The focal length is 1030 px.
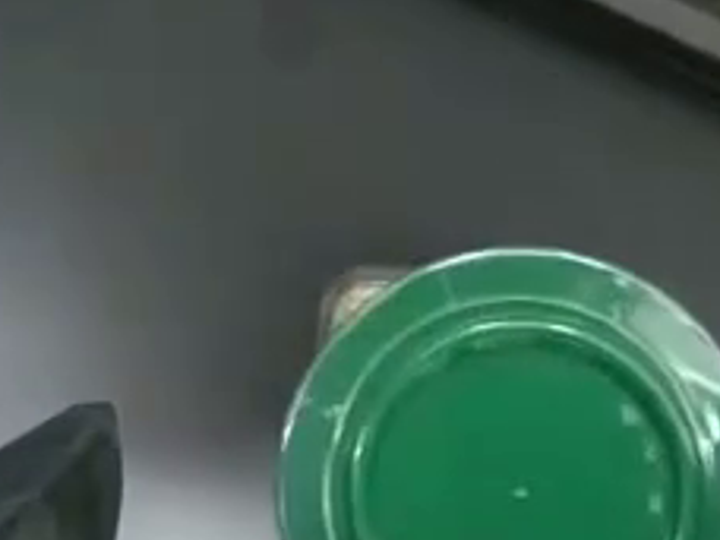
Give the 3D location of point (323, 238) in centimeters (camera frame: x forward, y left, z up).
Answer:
(20.5, 0.7, 0.6)

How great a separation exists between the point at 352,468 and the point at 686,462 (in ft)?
0.10

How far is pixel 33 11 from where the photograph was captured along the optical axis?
210 millimetres

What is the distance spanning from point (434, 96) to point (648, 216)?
4.9cm

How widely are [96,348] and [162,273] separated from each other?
20mm

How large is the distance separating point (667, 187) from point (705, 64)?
0.081 feet

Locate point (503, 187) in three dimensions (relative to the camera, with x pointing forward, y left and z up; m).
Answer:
(0.205, -0.028, 0.016)

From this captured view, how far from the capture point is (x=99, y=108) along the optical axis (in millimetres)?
208

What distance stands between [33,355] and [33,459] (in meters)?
0.12

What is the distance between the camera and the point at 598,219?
0.668 ft

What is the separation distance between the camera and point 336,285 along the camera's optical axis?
204 mm

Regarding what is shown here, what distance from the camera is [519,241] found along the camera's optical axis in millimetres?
204

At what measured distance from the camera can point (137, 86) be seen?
0.21m

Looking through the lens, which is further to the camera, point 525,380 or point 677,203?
point 677,203

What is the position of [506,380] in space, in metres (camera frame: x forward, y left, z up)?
(0.094, -0.013, -0.010)

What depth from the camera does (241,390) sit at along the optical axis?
8.04 inches

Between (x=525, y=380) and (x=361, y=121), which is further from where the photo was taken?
(x=361, y=121)

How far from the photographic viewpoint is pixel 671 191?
204mm

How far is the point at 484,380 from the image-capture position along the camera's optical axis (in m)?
0.09

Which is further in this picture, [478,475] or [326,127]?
[326,127]

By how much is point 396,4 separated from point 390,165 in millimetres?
33
